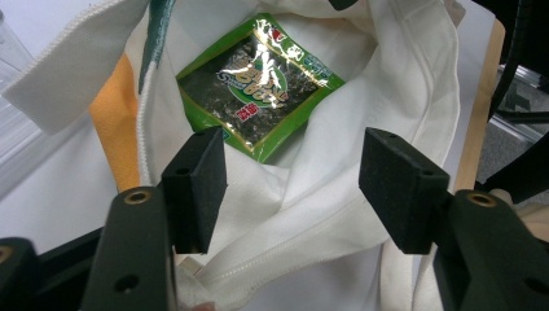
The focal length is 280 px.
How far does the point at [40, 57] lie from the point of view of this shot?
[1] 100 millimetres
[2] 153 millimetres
1
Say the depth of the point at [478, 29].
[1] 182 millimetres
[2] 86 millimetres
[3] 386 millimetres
3
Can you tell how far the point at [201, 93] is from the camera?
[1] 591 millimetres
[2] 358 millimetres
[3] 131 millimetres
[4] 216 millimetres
4
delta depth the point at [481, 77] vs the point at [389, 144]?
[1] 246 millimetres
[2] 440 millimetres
1
